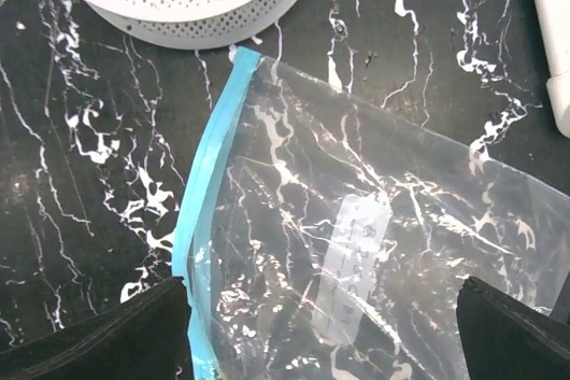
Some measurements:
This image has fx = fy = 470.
Query: Am I, at my fingertips, closer than 100 millimeters to the bag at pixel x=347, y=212? Answer in JSON.
Result: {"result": false}
